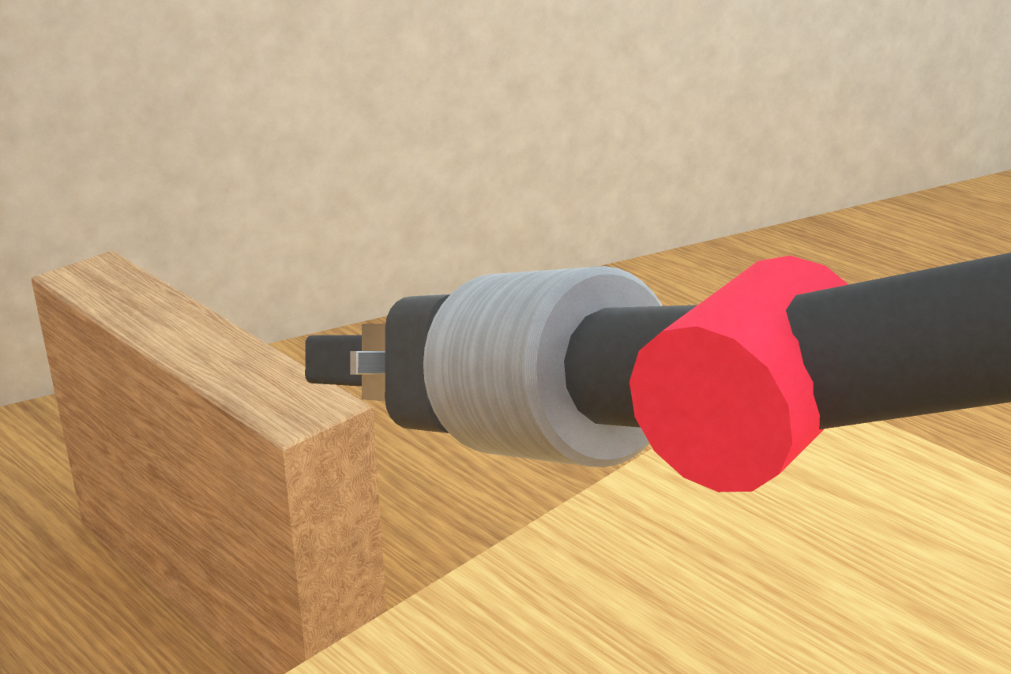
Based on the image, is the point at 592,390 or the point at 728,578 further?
the point at 728,578

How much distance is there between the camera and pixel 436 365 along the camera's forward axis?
19.07 inches

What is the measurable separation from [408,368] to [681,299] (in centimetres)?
265.2

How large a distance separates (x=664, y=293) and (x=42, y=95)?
150.4cm

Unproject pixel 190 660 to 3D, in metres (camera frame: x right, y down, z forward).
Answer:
(-0.503, 0.518, 2.035)

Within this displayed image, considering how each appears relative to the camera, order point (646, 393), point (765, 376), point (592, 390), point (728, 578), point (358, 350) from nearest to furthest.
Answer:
point (765, 376) → point (646, 393) → point (592, 390) → point (358, 350) → point (728, 578)

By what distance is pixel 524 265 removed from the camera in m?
3.173

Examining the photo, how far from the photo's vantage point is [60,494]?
242.9 centimetres

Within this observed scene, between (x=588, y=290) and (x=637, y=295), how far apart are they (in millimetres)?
23

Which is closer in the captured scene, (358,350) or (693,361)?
(693,361)

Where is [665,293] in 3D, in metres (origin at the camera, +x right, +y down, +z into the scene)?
(0.396, -0.108, 3.149)

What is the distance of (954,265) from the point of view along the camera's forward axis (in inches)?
14.39

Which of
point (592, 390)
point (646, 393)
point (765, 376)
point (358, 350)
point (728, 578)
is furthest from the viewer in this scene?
point (728, 578)

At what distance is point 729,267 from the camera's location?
3270 millimetres

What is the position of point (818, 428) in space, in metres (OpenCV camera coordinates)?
(0.095, 0.028, 0.386)

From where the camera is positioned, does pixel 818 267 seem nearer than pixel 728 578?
Yes

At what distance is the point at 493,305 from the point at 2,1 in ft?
7.198

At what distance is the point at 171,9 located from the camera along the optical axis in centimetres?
250.5

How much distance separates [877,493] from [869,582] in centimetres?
11.9

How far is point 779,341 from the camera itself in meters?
0.371

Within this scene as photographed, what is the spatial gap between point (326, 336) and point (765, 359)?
29.2 centimetres

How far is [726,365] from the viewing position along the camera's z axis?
370 millimetres

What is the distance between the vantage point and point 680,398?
1.266ft
